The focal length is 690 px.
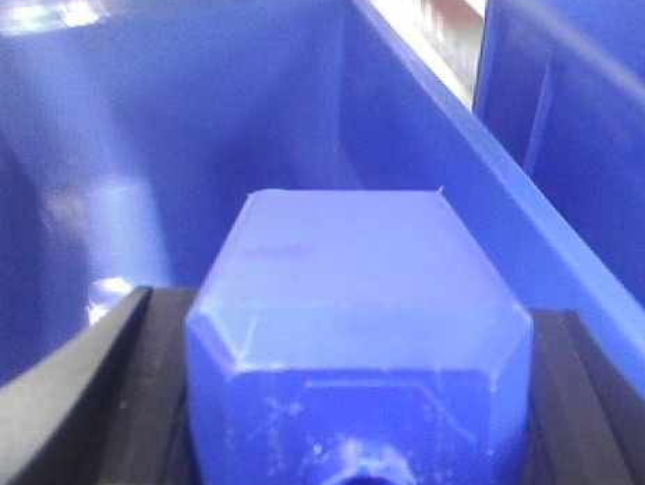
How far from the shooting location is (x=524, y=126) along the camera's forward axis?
2.008ft

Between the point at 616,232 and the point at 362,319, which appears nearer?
the point at 362,319

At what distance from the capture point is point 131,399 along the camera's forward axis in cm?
9.4

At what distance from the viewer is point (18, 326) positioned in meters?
0.52

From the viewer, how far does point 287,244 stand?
112mm

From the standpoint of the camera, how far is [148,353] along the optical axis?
10.2 cm

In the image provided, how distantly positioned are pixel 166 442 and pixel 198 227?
0.54m

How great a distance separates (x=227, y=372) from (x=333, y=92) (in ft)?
1.96

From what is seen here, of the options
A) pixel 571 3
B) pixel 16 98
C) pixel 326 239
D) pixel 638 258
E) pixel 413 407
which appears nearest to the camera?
pixel 413 407

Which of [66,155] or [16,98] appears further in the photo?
[66,155]

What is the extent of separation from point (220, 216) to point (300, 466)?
549 millimetres

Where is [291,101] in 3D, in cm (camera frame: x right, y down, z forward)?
(-2.9, -13.5, 65.2)

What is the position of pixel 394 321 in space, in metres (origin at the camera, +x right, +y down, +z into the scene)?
(0.009, 0.010, 0.086)

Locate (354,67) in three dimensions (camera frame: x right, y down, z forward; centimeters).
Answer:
(2.9, -15.6, 60.6)

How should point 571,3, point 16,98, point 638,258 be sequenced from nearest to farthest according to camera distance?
point 638,258, point 16,98, point 571,3

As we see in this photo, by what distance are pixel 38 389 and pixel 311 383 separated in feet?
0.11

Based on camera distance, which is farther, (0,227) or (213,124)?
(213,124)

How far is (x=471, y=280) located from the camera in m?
0.10

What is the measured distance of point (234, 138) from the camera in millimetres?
660

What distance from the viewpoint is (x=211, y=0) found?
574 millimetres

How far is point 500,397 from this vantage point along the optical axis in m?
0.08

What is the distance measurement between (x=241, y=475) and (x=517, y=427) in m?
0.04

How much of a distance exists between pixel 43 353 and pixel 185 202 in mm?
184
